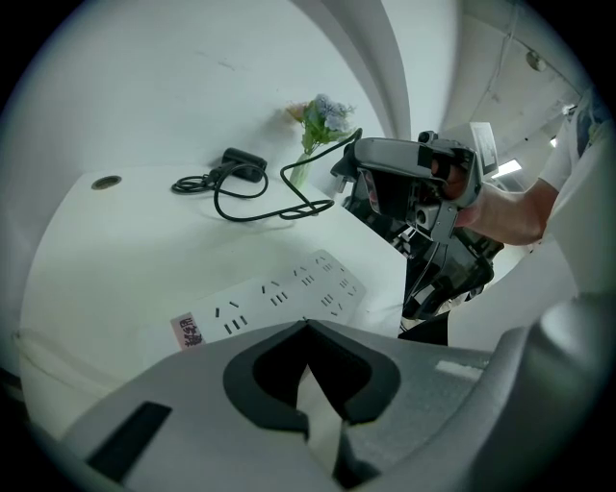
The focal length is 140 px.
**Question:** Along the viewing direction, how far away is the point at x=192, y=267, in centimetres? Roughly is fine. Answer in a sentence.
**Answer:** The point at x=192, y=267 has a depth from the camera of 14 centimetres.

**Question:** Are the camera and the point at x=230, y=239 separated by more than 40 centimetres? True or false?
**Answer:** false

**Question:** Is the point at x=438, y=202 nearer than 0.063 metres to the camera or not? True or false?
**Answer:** false

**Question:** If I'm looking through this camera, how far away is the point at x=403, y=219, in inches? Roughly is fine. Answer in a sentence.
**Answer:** From where the picture was taken, the point at x=403, y=219 is about 7 inches away.

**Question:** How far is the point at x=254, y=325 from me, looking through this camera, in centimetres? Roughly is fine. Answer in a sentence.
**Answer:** The distance between the lens and the point at x=254, y=325 is 10 centimetres.

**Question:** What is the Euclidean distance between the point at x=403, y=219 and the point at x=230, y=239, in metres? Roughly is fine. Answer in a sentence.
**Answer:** The direct distance between the point at x=403, y=219 and the point at x=230, y=239 works out to 0.25 metres.

